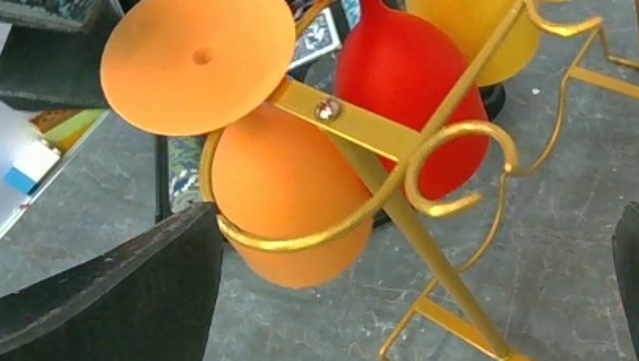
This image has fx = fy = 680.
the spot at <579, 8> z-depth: 635 mm
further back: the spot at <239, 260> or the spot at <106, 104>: the spot at <239, 260>
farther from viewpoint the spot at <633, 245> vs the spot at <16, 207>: the spot at <16, 207>
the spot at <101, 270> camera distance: 109 mm
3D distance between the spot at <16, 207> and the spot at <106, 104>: 639 mm
